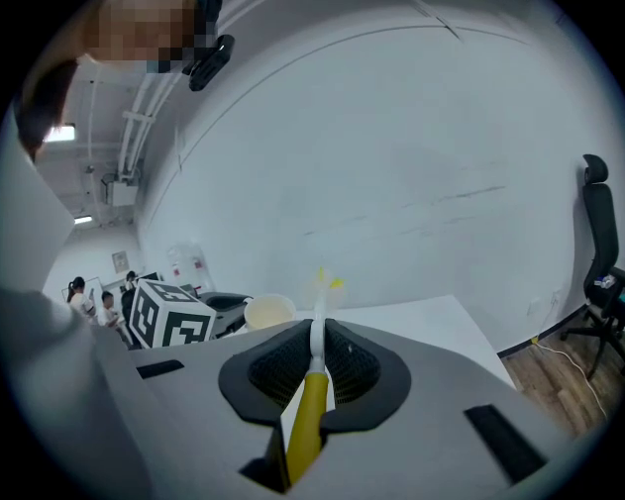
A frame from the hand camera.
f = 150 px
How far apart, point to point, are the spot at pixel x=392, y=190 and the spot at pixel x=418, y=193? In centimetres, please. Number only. 11.1
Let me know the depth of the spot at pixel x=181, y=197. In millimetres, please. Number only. 1232
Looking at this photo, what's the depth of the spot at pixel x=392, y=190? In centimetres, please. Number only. 56.3
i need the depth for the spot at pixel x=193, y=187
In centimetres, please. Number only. 110.5
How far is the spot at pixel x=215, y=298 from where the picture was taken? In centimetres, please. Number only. 23.3
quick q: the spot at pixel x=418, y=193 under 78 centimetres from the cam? yes
